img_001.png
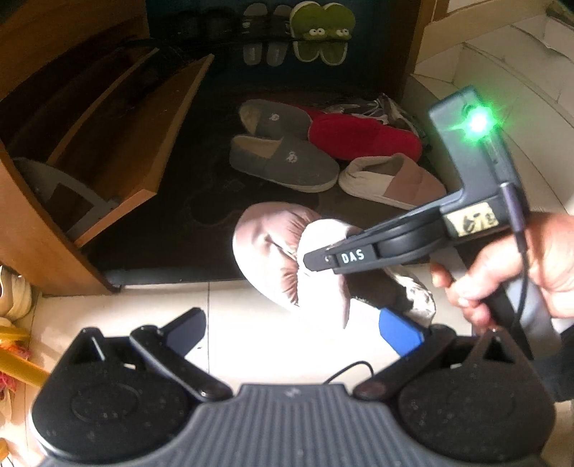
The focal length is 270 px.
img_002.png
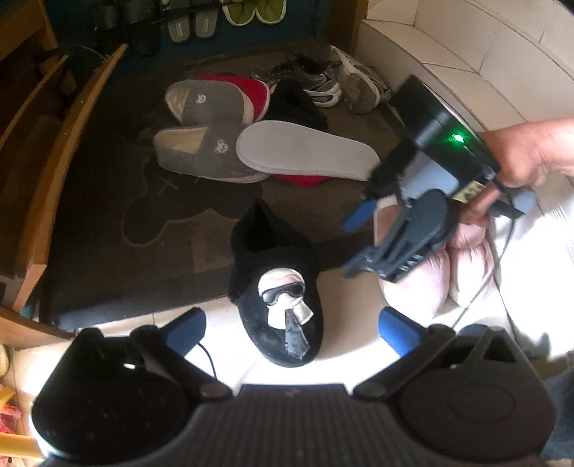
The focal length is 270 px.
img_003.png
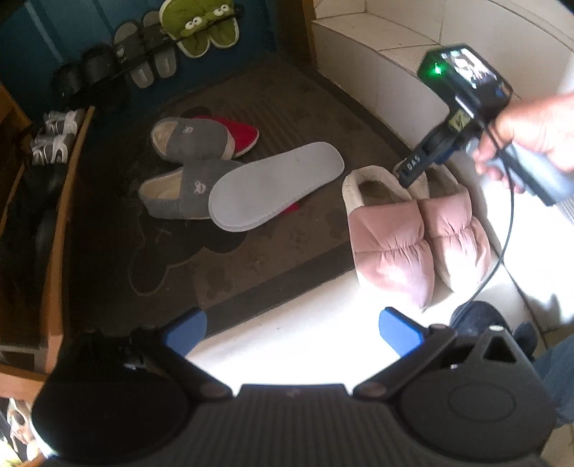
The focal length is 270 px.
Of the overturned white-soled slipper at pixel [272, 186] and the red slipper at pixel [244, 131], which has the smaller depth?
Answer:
The overturned white-soled slipper.
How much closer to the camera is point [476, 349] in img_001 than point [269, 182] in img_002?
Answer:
41.0 cm.
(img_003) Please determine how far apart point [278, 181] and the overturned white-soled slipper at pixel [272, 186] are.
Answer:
1.5 cm.
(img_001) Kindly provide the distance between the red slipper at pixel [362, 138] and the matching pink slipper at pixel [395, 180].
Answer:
11.8 cm.
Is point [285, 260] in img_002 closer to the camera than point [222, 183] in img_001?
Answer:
Yep.
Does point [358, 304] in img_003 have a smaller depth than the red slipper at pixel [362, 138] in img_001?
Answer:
Yep.
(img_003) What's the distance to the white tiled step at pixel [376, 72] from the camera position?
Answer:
46.8 cm.
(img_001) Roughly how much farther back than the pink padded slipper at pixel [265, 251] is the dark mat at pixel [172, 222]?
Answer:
25.1 cm.
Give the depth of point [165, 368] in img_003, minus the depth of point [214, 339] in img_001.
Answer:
-33.8 cm.
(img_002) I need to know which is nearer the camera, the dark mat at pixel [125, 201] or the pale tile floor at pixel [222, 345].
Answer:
The pale tile floor.
